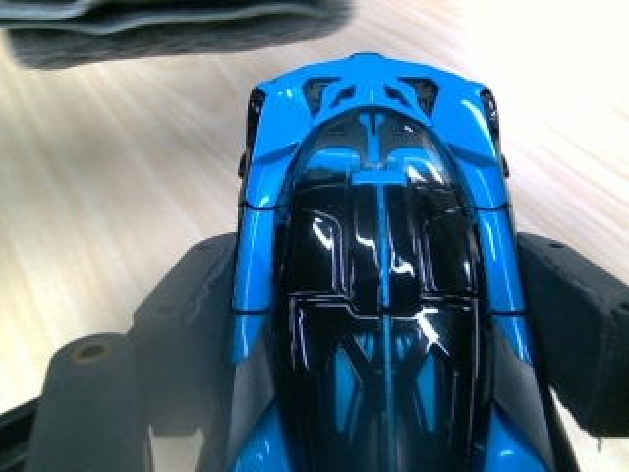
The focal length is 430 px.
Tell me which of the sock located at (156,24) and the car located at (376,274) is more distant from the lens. Of the sock located at (156,24) and the car located at (376,274), the one with the larger depth is the sock.
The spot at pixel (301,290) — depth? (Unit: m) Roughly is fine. The depth of the spot at pixel (301,290) is 0.08 metres.
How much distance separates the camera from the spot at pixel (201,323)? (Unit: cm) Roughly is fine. The spot at pixel (201,323) has a depth from the camera of 7 centimetres.
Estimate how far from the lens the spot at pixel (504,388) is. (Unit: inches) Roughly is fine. The camera sees the spot at pixel (504,388) at a depth of 3 inches.
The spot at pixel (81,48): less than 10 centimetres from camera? no
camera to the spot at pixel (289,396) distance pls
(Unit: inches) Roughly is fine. The range from the camera to the spot at pixel (289,396) is 3 inches.
